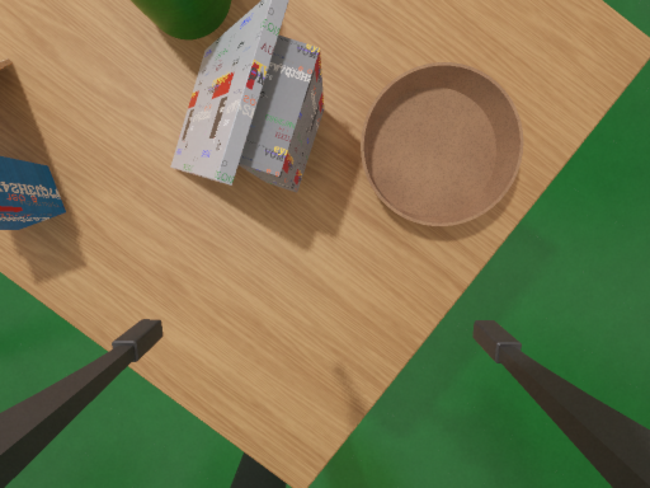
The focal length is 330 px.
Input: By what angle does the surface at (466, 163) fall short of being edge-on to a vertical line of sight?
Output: 90°
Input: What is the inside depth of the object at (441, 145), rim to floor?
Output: 26 millimeters
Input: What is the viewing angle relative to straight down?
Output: 4°
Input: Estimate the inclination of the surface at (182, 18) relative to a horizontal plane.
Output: 86°
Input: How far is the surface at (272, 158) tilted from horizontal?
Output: 0°
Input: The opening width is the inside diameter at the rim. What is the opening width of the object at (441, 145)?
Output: 125 millimeters
